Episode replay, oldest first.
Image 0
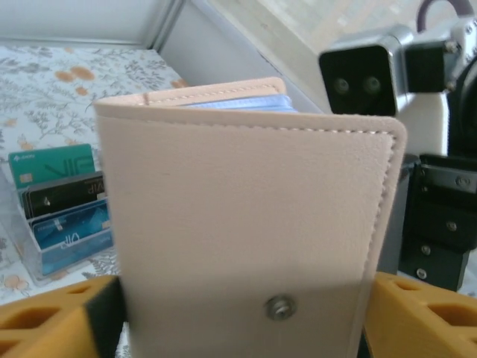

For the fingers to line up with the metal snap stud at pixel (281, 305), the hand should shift 1.1 centimetres right.
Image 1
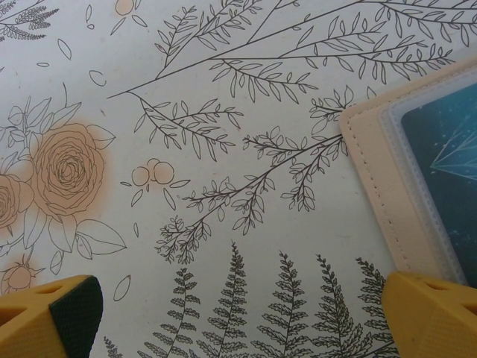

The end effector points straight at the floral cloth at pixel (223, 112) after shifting 0.7 centimetres left and 4.6 centimetres up.
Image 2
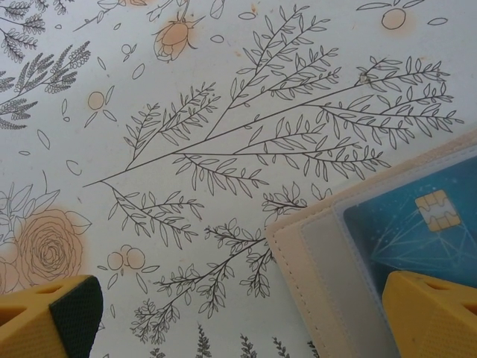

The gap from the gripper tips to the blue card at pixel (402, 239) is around 5.8 centimetres.
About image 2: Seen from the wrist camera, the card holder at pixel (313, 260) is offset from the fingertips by 2.7 centimetres right.
